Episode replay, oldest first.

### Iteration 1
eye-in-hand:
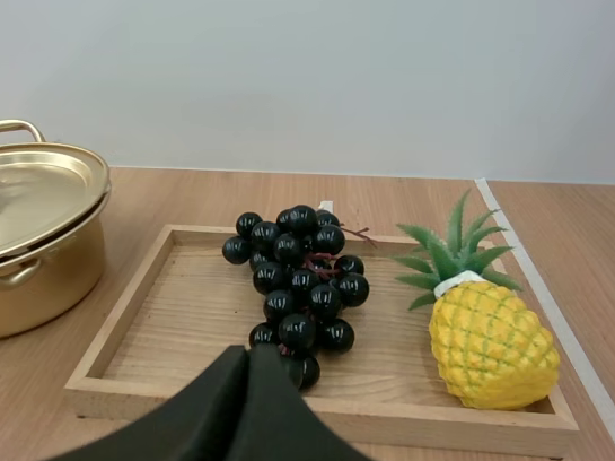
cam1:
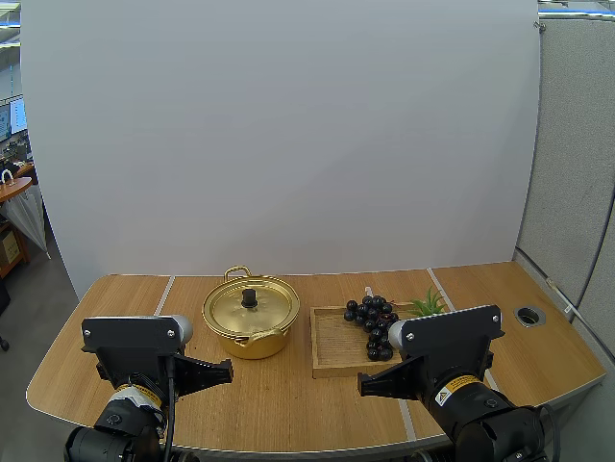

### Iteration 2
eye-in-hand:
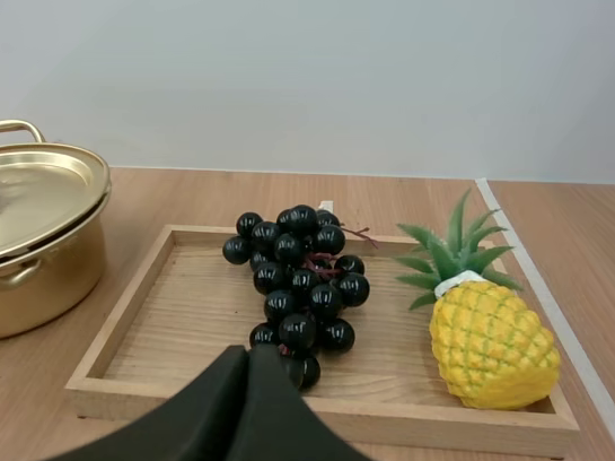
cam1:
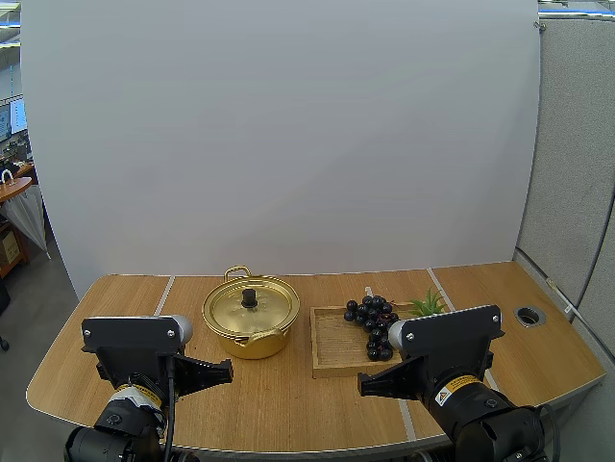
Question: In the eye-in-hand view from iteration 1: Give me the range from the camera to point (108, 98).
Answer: 17.9 inches

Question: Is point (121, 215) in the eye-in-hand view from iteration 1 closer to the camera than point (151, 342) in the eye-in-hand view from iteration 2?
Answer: no

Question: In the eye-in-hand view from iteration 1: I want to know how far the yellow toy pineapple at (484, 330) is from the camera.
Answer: 8.3 inches

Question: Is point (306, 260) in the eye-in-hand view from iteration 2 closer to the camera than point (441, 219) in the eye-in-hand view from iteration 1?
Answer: yes

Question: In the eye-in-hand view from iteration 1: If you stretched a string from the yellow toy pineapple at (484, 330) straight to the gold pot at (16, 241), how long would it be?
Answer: 10.2 inches

